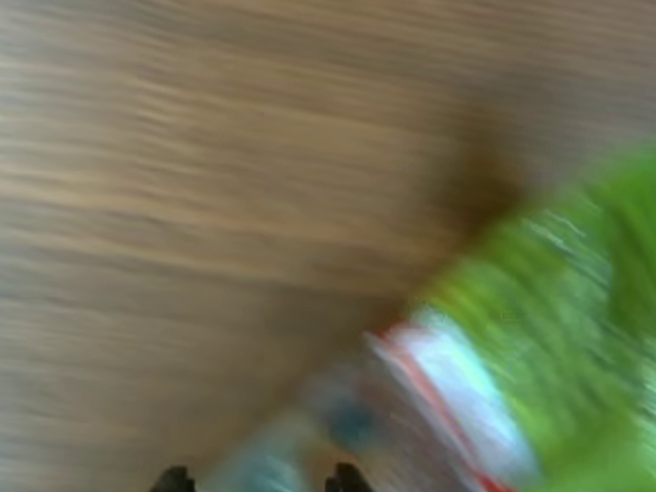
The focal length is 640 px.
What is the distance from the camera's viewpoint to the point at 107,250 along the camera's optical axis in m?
0.152

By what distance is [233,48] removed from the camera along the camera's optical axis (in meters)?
0.148

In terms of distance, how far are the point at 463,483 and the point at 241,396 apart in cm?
6.1

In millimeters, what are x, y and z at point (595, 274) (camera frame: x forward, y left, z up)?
(160, -64, -7)

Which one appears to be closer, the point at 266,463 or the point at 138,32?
the point at 138,32

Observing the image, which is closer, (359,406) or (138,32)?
(138,32)

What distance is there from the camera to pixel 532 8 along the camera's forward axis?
0.524 ft

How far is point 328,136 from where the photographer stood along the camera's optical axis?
15.6 centimetres

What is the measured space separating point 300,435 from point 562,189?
3.66 inches

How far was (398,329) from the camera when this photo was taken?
0.169 m

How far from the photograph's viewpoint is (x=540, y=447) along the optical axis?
0.536 feet

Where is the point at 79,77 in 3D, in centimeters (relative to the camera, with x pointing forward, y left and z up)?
(14.3, 5.7, 3.9)

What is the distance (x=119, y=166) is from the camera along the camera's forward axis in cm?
14.8

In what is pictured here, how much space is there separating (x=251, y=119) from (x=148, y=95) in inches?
0.96

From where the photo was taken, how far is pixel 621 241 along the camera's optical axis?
0.161m

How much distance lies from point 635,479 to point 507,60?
0.112 metres

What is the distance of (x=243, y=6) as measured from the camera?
0.483 ft

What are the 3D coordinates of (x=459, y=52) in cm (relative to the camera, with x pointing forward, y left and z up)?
(15.8, -3.1, 4.6)

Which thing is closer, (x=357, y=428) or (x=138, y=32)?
(x=138, y=32)

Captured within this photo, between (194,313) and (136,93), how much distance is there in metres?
0.055
